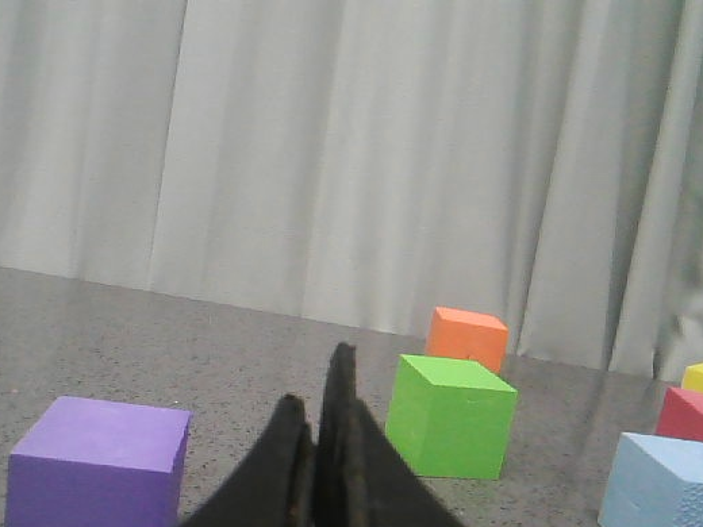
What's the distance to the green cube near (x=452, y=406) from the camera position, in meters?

Its depth is about 0.417m.

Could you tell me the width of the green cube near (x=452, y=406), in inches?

3.2in

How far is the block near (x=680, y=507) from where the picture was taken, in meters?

I'd say 0.336m.

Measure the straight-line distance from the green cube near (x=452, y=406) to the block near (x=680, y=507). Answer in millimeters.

It comes to 133mm.

